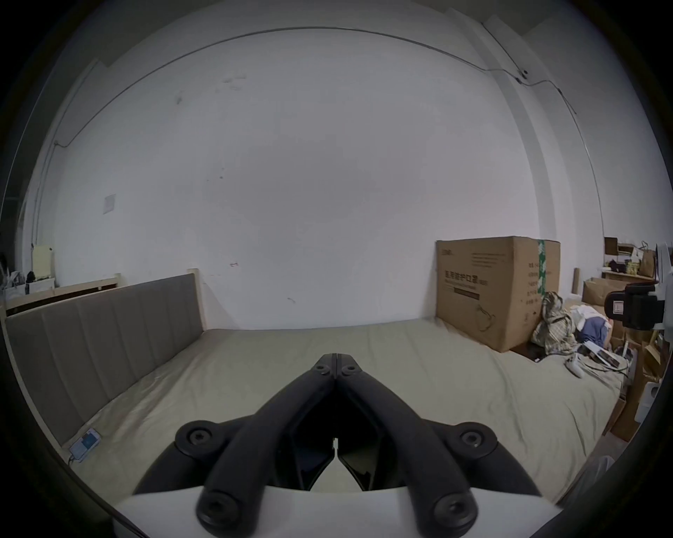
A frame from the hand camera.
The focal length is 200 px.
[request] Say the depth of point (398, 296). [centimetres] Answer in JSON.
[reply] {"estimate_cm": 119.0}
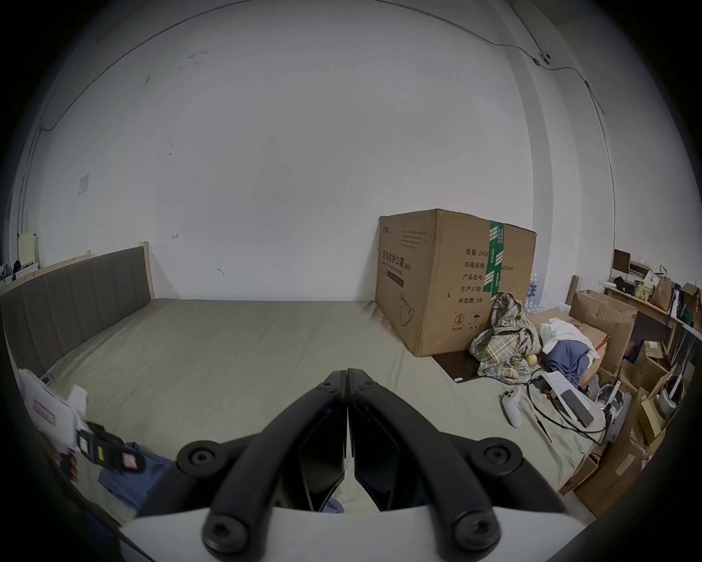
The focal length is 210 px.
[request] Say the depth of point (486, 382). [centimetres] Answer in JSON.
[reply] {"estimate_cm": 51.2}
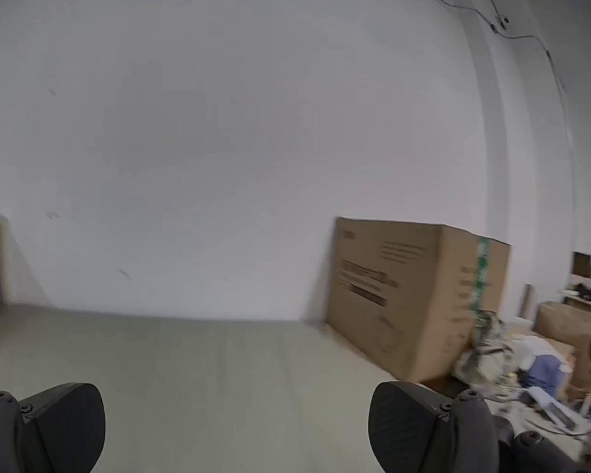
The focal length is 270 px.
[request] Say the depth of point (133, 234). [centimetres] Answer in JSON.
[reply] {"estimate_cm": 92.7}
